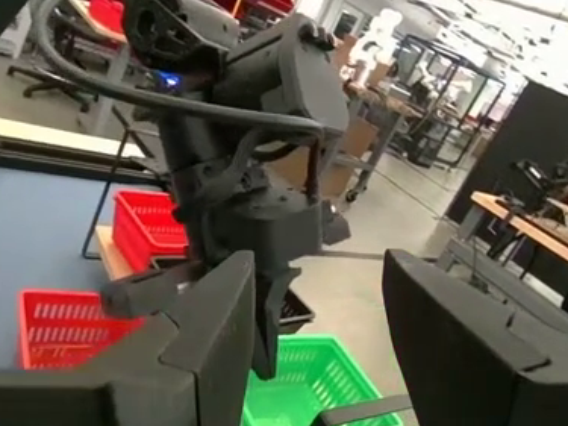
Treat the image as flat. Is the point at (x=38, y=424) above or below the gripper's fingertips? below
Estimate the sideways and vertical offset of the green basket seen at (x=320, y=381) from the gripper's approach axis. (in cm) right by 3.8 centimetres, then down by 29.6 centimetres
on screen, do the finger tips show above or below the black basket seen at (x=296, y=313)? above
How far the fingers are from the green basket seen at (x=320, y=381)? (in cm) about 41.6 centimetres
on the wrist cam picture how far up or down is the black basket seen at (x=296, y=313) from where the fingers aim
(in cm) down by 25.1 centimetres
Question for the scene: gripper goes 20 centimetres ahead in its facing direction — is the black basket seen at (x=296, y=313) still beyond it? yes
